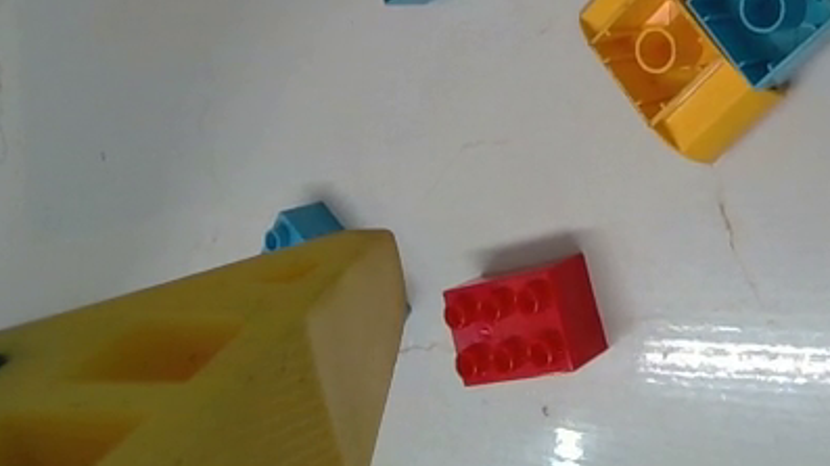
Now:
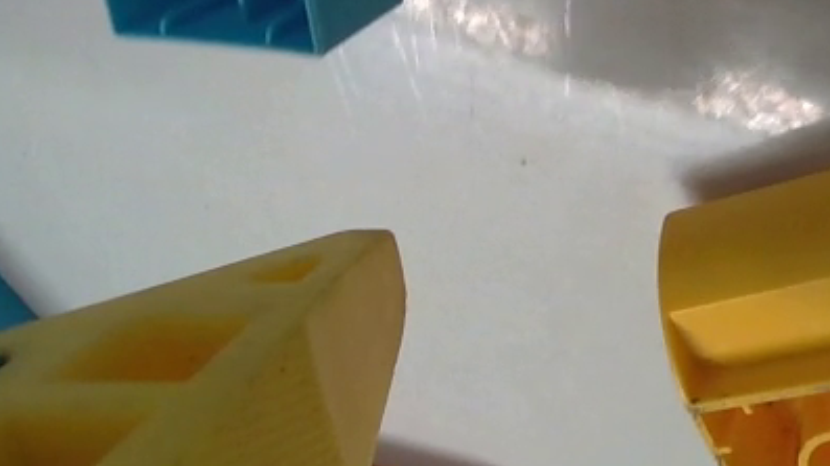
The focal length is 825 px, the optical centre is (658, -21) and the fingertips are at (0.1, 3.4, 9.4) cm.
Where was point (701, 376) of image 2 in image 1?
[592, 33]
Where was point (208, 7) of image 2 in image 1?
out of view
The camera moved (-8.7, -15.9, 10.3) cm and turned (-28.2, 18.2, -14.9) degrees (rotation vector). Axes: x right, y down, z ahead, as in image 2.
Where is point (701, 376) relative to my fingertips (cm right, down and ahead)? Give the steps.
Same point in image 1: (592, 33)
Lens distortion: small
Corrected for the turn = (592, 33) rotated by (28.2, -18.2, 14.9) degrees = (332, -473)
Shift in y = -473 - 376 = -849 px
Pixels from centre = -473 - (-21) = -452 px
Depth = (focal length * move down - pixels from centre * move ahead) / shift = (825 * (-15.9) - (-452) * 10.3) / (-849) = (-13117.5 - (-4655.6)) / (-849) = -8461.9 / (-849) = 10.0 cm
Right of the camera = (x - centre x) * depth / focal length = (701 - 658) * 10.0 / 825 = 0.5 cm
Down from the camera = (y - centre y) * depth / focal length = (376 - (-21)) * 10.0 / 825 = 4.8 cm
Offset = (right, down, depth) - fingertips = (0.5, 4.8, 10.0) - (0.1, 3.4, 9.4) = (0.4, 1.4, 0.6) cm
Would closing now pinch that exact spot? maybe
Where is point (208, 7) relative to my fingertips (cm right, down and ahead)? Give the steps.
Same point in image 1: out of view, so can't triangulate
Estimated depth ≈ 10.7 cm
Right of the camera = (x - centre x) * depth / focal length = (208 - 658) * 10.7 / 825 = -5.8 cm
Down from the camera = (y - centre y) * depth / focal length = (7 - (-21)) * 10.7 / 825 = 0.4 cm
Offset = (right, down, depth) - fingertips = (-5.8, 0.4, 10.7) - (0.1, 3.4, 9.4) = (-5.9, -3.0, 1.3) cm
Would closing now pinch that exact spot? no
